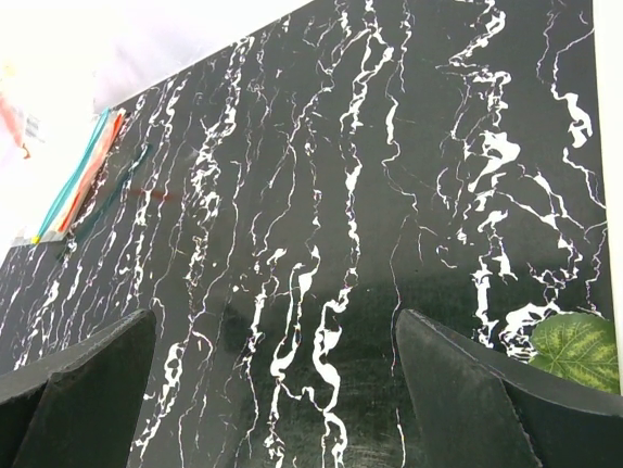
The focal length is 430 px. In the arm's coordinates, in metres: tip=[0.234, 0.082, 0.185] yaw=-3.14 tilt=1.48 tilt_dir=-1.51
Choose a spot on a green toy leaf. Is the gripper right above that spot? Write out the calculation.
Green toy leaf: pixel (573, 342)
Where the gripper would land: (427, 422)
Gap right in the image ≈ 0.093 m
Gap up in the image ≈ 0.027 m
Image right, in the arm's axes = (cos(yaw), sin(yaw)) = (cos(-3.14), sin(-3.14)) = (-1.000, -0.002)
Image up, in the arm's axes = (-sin(yaw), cos(yaw)) = (0.002, -1.000)
Move = gap right · image right + gap up · image up = 0.093 · (-1.000, -0.002) + 0.027 · (0.002, -1.000) = (-0.093, -0.027) m
Target = tip + move = (0.234, 0.082) + (-0.093, -0.027) = (0.141, 0.055) m
Length of the move = √((-0.093)² + (-0.027)²) = 0.097 m
Lined up (within 0.02 m)? 0.097 ≥ 0.02, so no
